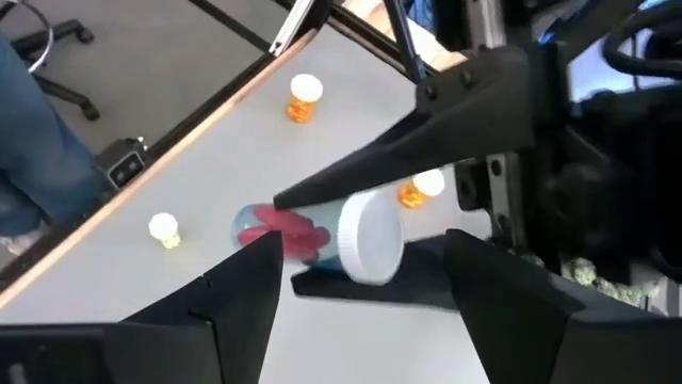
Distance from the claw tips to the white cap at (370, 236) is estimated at 1.2 centimeters.
